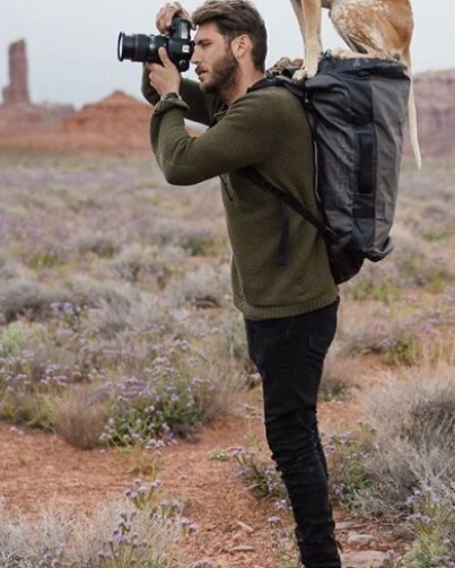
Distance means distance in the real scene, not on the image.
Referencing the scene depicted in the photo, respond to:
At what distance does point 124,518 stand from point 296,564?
909 millimetres

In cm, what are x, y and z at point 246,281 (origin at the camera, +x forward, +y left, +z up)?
(327, -7, 1)

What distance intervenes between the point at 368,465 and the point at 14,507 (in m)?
1.81

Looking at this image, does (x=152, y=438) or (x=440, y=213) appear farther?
(x=440, y=213)

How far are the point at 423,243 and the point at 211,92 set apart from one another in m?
11.2

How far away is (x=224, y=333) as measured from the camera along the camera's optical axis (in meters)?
7.74

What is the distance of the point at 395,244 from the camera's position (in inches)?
506

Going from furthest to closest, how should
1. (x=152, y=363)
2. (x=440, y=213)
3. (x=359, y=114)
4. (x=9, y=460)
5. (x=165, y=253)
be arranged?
(x=440, y=213)
(x=165, y=253)
(x=152, y=363)
(x=9, y=460)
(x=359, y=114)

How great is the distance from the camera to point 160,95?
10.7ft

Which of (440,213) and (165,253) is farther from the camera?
(440,213)

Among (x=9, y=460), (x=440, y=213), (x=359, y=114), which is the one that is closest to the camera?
(x=359, y=114)

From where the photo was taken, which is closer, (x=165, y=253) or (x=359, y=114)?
(x=359, y=114)

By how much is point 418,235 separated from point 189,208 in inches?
233

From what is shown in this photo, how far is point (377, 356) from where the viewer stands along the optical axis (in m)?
7.82

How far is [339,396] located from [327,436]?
4.60 ft

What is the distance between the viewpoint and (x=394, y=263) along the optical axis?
11333 millimetres

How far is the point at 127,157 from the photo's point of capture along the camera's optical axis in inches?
3107

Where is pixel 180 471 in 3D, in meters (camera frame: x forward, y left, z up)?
(5.41, 0.27, -1.08)

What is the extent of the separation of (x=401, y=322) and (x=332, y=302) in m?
4.94

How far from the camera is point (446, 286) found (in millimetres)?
10254

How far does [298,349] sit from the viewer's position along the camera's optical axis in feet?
10.7

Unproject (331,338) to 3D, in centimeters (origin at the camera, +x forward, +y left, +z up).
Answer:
(336, -39, -20)

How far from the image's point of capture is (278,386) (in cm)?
332
